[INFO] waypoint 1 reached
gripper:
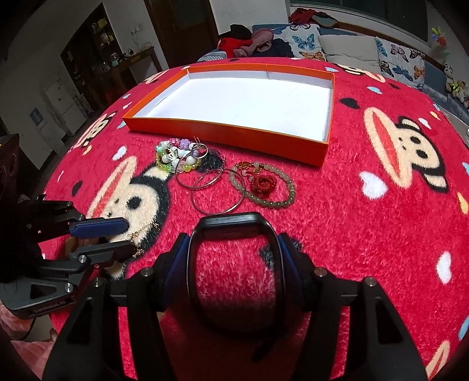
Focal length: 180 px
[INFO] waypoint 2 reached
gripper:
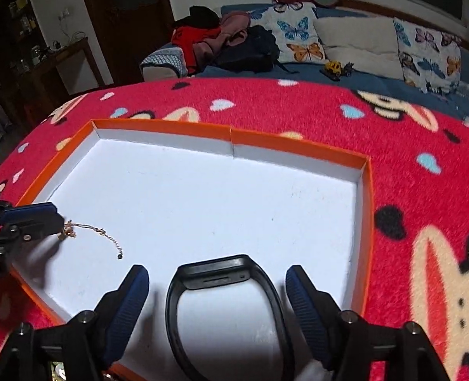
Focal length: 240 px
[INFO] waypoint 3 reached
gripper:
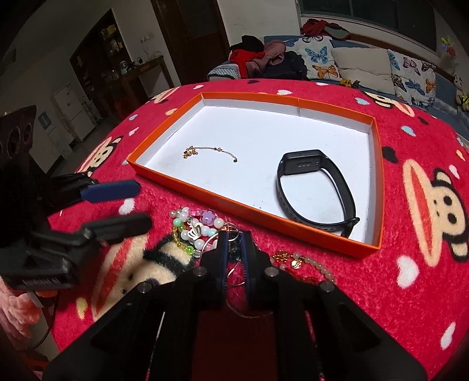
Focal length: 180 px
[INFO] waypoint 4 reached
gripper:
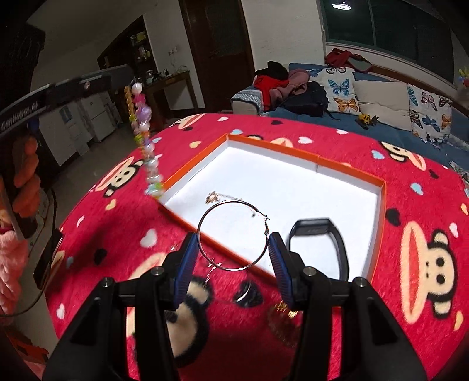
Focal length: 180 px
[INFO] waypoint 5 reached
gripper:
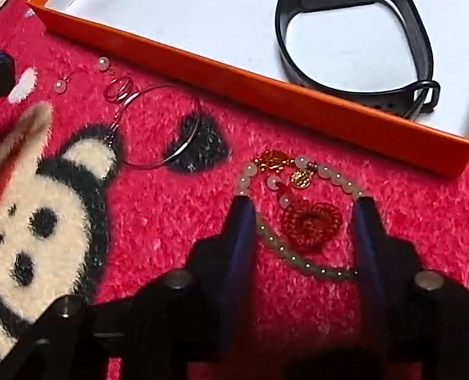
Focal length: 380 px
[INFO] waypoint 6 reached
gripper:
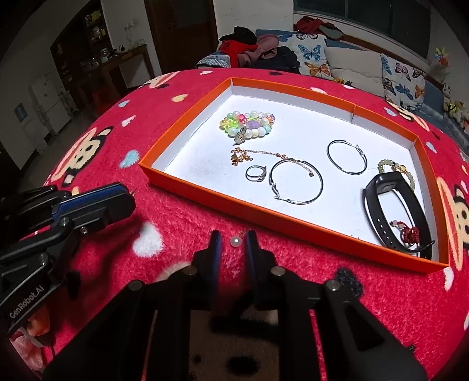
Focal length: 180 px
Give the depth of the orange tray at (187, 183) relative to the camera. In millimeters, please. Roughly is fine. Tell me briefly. Roughly 119 mm from the viewpoint.
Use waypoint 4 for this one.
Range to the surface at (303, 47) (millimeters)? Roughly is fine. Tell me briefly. About 1277 mm.
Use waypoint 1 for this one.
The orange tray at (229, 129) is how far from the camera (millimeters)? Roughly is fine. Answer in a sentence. The depth is 160 mm.
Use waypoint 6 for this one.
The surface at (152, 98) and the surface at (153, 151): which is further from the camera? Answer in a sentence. The surface at (152, 98), it's more distant.
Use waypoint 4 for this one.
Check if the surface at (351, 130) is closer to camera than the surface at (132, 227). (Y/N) N
